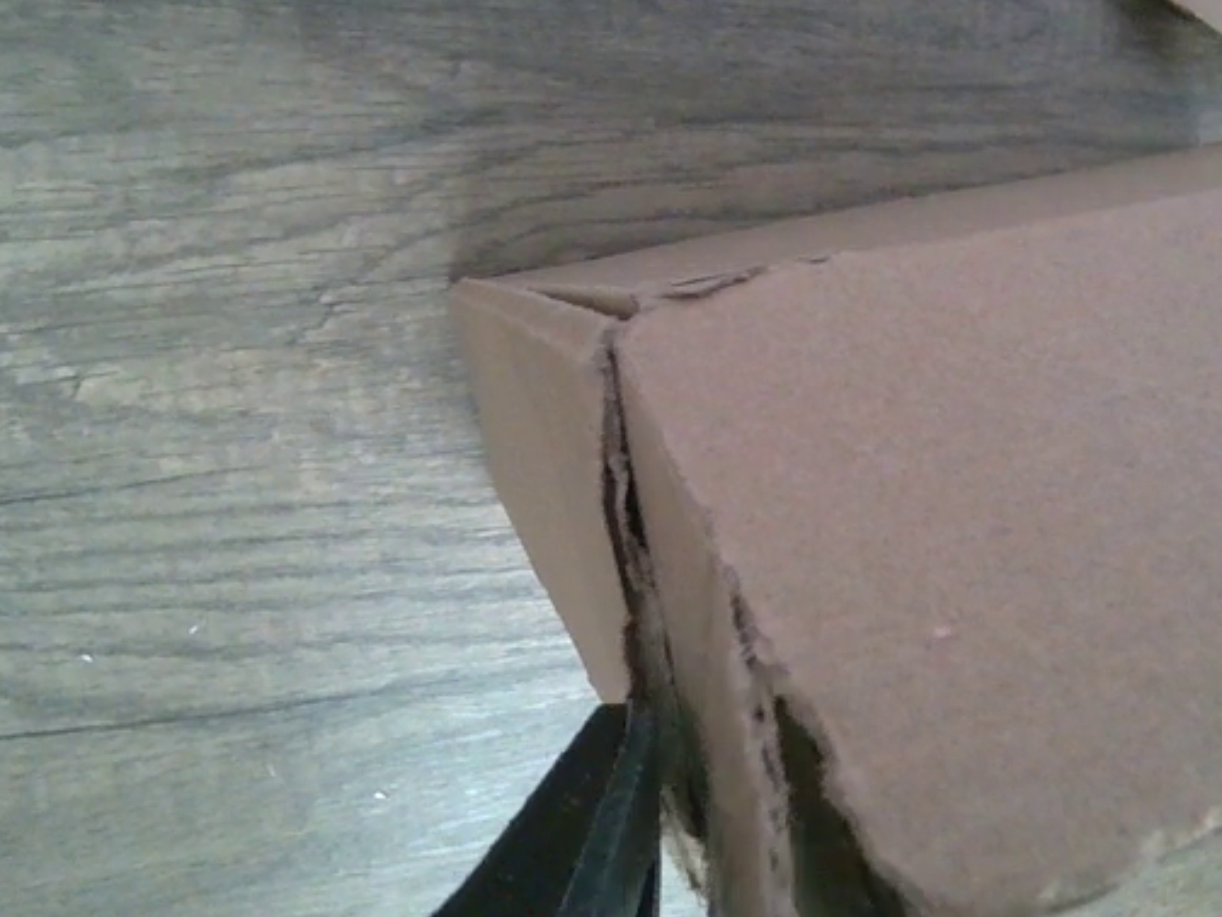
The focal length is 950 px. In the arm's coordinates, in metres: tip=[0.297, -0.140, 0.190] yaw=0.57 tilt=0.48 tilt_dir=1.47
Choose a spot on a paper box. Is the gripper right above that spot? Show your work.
Paper box: pixel (1053, 488)
Where the gripper would land: (518, 501)
Offset right in the image ~ 0.022 m
Offset up in the image ~ 0.030 m
Image right, in the arm's axes = (cos(yaw), sin(yaw)) = (cos(0.57), sin(0.57)) = (0.842, 0.540)
Image up, in the arm's axes = (-sin(yaw), cos(yaw)) = (-0.540, 0.842)
Move = offset right * image right + offset up * image up = 0.022 * (0.842, 0.540) + 0.030 * (-0.540, 0.842) = (0.002, 0.037) m
New position = tip + move = (0.297, -0.140) + (0.002, 0.037) = (0.299, -0.103) m
Length of the move = sqrt(0.002**2 + 0.037**2) = 0.037 m
Lined up (within 0.02 m)? 0.037 >= 0.02, so no
